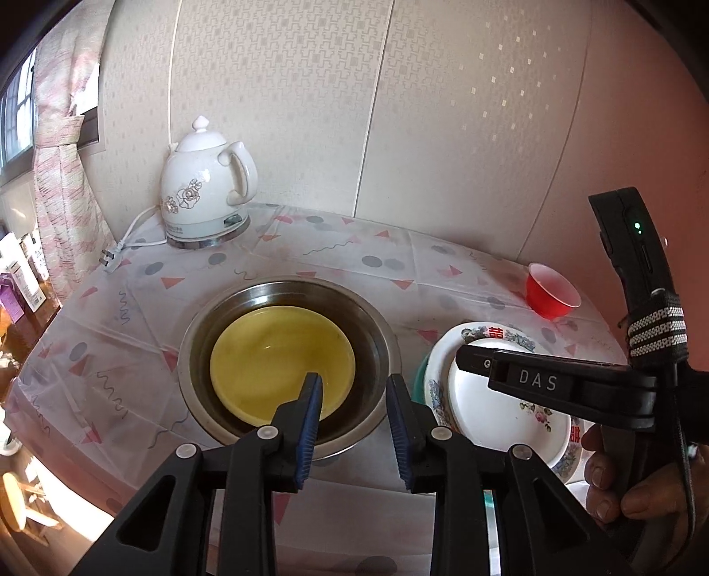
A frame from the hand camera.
(1) Distance from camera: which is greater, the spot at pixel (x=399, y=169) or the spot at pixel (x=457, y=396)?
Solution: The spot at pixel (x=399, y=169) is more distant.
(2) Give me the range from the camera to the spot at pixel (x=393, y=210).
Solution: It's 20 in away.
(3) From this vantage point, how far off is the spot at pixel (x=265, y=516)?
Solution: Estimated at 2 in.
